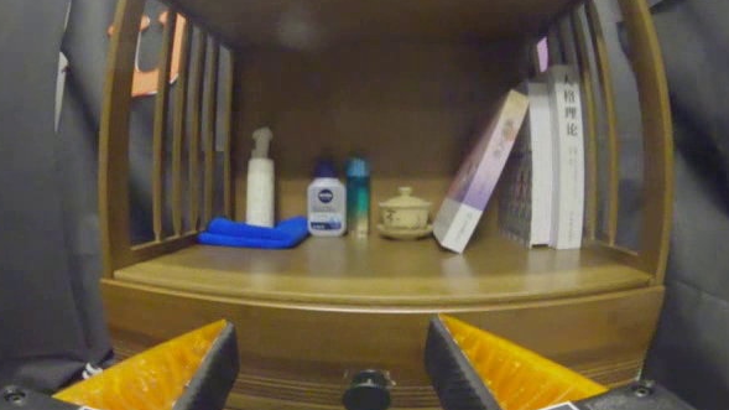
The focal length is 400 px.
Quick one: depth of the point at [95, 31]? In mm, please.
Approximately 932 mm.
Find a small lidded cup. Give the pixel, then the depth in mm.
[405, 212], 574 mm
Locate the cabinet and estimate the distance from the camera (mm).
[383, 88], 650 mm
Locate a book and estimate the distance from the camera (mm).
[479, 171], 481 mm
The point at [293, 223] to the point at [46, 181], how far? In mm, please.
My estimate is 881 mm.
